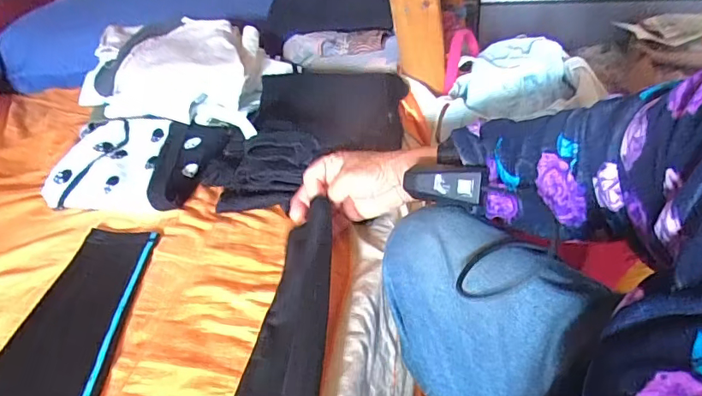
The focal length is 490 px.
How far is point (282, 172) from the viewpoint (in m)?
0.592

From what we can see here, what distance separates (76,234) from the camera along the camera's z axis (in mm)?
601

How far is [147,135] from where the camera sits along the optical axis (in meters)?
0.709

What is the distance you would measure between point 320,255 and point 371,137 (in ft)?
0.806

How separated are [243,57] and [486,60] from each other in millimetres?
380

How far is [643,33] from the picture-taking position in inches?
55.57

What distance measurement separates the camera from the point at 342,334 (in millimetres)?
464

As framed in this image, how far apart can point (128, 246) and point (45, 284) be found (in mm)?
91

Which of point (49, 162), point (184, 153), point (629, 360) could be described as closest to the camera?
point (629, 360)

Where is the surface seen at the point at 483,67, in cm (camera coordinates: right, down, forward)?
(19.5, -19.2, 72.6)

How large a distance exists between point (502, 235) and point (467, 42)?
462 millimetres

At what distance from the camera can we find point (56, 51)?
39.11 inches

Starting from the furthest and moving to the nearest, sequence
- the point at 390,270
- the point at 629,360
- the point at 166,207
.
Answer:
the point at 166,207 > the point at 390,270 > the point at 629,360

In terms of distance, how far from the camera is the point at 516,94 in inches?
26.82

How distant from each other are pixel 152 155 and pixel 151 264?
0.192m

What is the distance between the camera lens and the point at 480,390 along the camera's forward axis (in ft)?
1.290

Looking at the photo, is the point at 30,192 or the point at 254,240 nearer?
the point at 254,240

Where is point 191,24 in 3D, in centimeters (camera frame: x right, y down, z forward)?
(-24.7, -26.9, 76.4)

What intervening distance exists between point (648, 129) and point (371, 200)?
10.76 inches

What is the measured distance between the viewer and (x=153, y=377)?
17.20 inches

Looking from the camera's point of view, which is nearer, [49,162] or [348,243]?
[348,243]

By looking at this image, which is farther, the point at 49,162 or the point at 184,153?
the point at 49,162

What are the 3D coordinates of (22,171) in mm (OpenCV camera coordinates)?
(-510, -41, 766)
